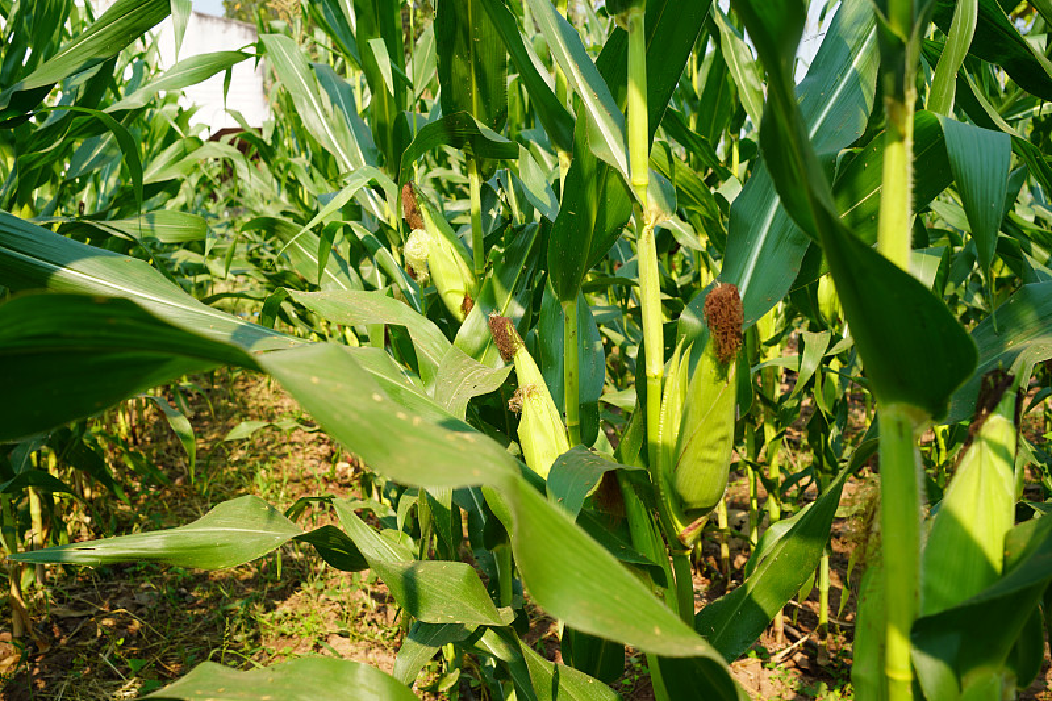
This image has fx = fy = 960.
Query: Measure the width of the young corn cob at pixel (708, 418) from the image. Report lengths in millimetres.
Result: 49 millimetres
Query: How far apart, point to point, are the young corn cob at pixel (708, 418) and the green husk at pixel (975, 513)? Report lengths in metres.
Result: 0.266 metres
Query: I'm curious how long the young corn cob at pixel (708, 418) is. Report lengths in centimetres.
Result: 25.4 centimetres
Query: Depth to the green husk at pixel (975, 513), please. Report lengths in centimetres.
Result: 71.2 centimetres
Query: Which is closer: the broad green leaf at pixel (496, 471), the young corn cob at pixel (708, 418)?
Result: The broad green leaf
